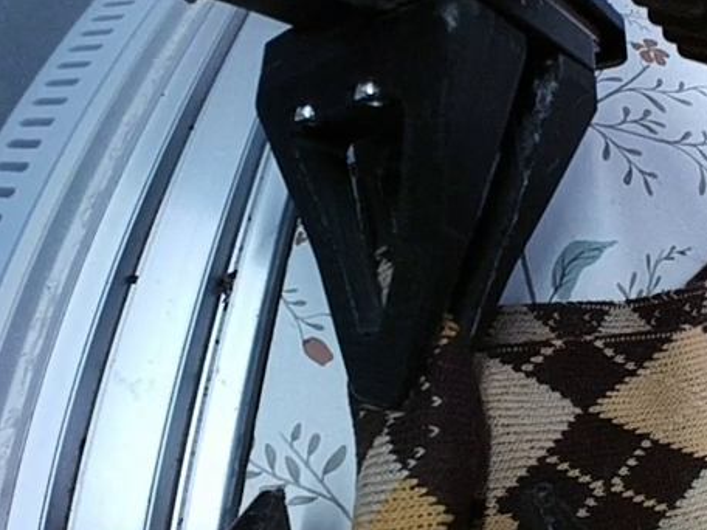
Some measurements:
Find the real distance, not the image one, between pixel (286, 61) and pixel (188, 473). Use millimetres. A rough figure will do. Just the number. 99
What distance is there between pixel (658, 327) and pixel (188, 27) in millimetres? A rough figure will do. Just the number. 206
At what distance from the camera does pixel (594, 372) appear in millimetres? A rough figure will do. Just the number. 116
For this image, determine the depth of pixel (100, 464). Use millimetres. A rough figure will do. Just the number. 118
